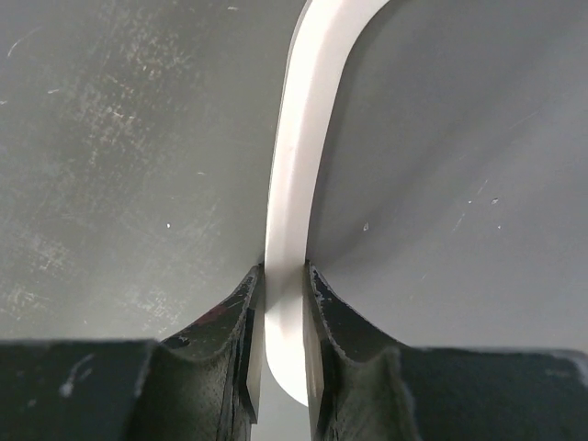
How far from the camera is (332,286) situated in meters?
0.16

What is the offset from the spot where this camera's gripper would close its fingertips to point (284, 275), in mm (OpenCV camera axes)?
(0, 0, -6)

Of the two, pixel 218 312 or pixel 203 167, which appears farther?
pixel 203 167

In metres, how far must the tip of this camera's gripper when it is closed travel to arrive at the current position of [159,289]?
0.06

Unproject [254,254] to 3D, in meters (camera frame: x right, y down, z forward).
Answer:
(-0.016, 0.012, 0.147)

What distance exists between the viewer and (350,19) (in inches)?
4.25

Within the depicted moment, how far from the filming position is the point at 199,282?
153mm

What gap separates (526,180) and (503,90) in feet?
0.12

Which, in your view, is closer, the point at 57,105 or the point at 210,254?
the point at 57,105

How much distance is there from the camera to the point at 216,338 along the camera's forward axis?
0.08 metres

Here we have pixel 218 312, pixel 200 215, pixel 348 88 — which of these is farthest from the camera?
pixel 200 215

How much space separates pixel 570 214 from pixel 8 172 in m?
0.21

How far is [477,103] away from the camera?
0.12 metres

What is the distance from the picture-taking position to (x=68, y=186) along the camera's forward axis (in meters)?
0.13

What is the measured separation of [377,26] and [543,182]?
0.09m

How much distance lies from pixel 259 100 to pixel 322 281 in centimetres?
6.4

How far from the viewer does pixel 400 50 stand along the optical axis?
11.2 cm

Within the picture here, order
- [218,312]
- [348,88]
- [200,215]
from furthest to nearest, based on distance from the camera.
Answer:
[200,215], [348,88], [218,312]

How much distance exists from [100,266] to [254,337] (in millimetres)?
101

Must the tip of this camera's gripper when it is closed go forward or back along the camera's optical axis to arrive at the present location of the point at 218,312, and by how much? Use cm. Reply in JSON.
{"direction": "back", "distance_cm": 5.6}

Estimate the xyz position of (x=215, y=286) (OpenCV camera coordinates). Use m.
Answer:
(-0.034, 0.027, 0.154)

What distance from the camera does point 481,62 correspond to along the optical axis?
0.11 metres

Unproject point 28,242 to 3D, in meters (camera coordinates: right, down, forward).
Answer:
(-0.106, 0.007, 0.142)

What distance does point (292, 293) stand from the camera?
148 mm

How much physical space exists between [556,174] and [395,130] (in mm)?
65

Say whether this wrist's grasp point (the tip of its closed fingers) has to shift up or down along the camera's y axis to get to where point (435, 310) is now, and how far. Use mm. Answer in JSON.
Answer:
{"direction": "down", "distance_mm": 19}
